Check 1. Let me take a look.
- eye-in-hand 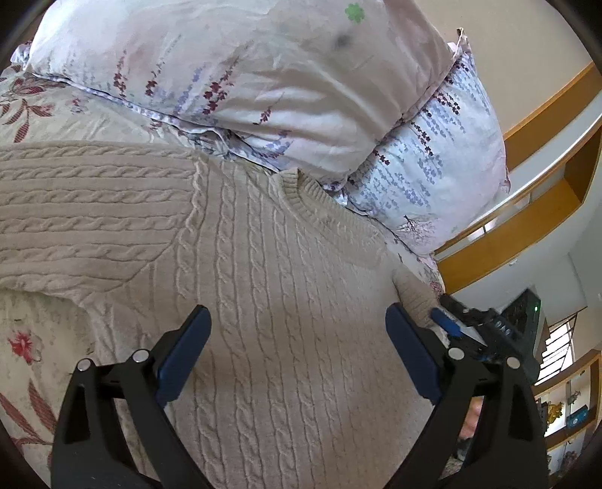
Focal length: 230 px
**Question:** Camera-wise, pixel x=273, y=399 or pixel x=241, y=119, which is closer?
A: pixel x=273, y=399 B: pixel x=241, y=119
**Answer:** A: pixel x=273, y=399

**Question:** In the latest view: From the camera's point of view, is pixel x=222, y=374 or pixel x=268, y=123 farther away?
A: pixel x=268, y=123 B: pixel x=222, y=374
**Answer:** A: pixel x=268, y=123

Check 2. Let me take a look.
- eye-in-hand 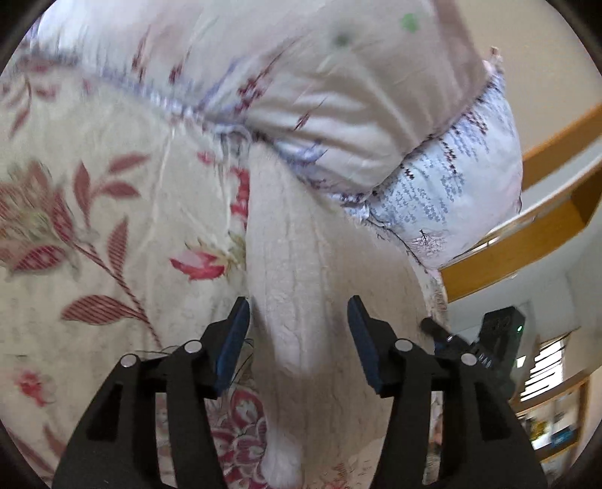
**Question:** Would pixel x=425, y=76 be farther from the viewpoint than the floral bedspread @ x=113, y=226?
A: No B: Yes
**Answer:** B: Yes

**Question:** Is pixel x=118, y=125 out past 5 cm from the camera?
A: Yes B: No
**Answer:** A: Yes

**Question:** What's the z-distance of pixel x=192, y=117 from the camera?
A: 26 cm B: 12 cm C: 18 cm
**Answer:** C: 18 cm

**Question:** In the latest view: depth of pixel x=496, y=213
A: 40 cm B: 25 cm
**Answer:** A: 40 cm

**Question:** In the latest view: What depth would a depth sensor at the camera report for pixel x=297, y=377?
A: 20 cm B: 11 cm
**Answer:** B: 11 cm

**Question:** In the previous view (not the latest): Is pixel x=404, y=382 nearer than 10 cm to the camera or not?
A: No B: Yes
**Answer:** A: No

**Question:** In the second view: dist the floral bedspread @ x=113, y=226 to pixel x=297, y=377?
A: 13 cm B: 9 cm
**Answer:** A: 13 cm

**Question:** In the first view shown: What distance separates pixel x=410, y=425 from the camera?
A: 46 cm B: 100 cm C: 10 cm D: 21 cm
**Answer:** D: 21 cm

